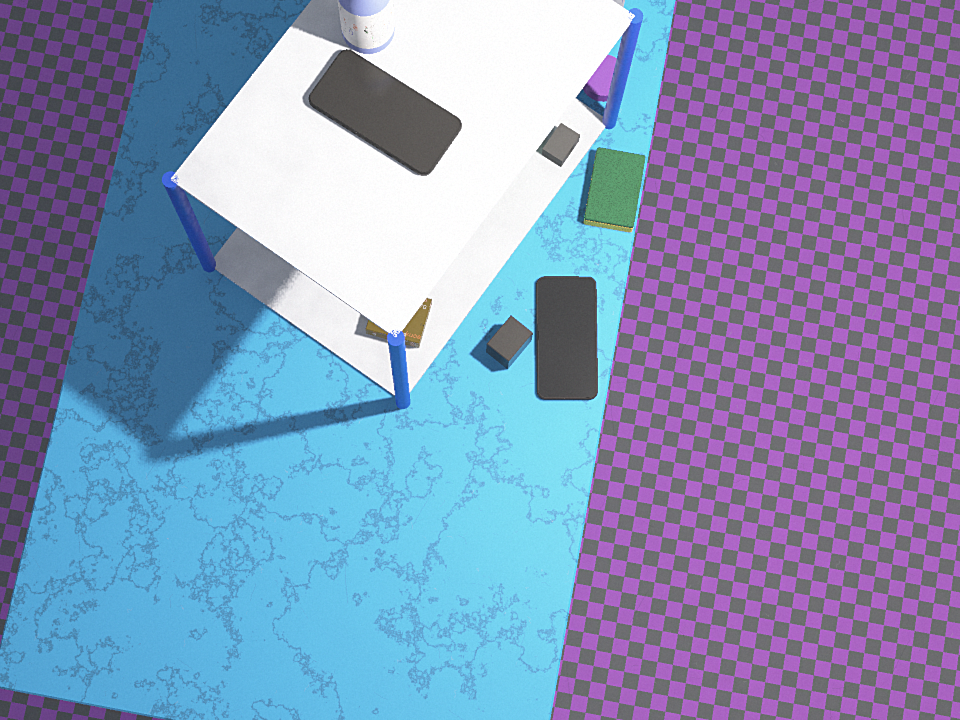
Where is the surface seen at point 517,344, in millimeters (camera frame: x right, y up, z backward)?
(42, 18, -2169)

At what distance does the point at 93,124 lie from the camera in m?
3.030

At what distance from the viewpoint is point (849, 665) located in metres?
2.866

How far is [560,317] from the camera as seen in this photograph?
221.4 centimetres

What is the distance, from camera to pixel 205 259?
217.4 cm

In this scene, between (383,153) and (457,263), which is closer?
(383,153)

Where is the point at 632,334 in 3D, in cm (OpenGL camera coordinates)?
(23.6, 4.0, -297.1)

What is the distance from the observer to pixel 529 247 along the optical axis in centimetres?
224.0

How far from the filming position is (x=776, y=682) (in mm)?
2858

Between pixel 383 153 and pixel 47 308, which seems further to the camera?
pixel 47 308

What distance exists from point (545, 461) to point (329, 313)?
0.991ft

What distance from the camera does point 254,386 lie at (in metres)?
2.199

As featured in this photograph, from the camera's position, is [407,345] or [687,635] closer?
[407,345]

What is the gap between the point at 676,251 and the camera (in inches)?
118.15

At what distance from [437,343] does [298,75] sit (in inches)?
15.87

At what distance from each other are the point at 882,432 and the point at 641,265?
1.481 feet

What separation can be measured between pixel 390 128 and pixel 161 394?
474 millimetres
